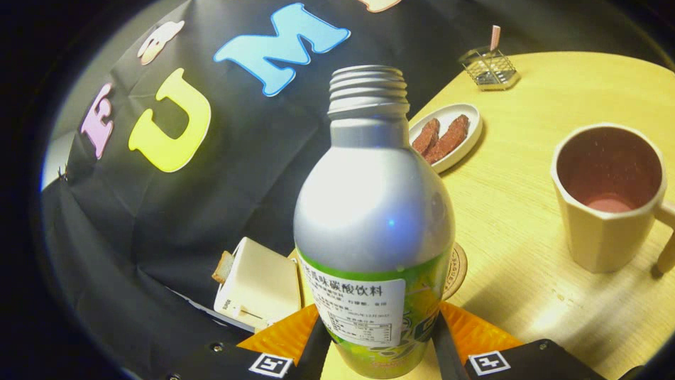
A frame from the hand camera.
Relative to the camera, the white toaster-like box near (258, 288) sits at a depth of 34.9 cm.
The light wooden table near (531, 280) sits 13.4 cm from the camera.
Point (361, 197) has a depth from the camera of 6.8 cm.
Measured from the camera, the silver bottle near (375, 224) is 6.6 cm away.
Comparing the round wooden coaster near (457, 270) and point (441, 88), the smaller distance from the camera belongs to the round wooden coaster near (457, 270).
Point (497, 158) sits 27.2 cm from the camera.
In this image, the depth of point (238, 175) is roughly 61.3 cm.
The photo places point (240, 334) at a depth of 67.5 cm.
